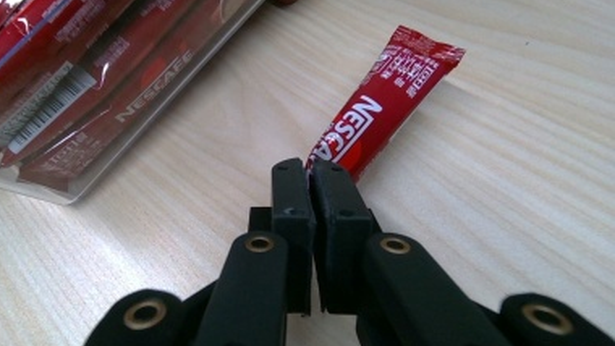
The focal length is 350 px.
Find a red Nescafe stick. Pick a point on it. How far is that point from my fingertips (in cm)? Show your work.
Where the fingertips would meet: at (299, 182), depth ≈ 11.2 cm
Red Nescafe stick: at (381, 113), depth ≈ 10.9 cm
Ahead = object depth - fingertip depth = 10.9 - 11.2 = -0.3 cm
Right of the fingertips ≈ 2.5 cm
Down from the fingertips ≈ -2.1 cm
Total distance = sqrt(ahead^2 + right^2 + down^2) = sqrt((-0.3)^2 + 2.5^2 + (-2.1)^2) = 3.3 cm
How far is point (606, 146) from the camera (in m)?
0.13
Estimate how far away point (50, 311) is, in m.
0.12
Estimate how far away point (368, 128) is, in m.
0.11
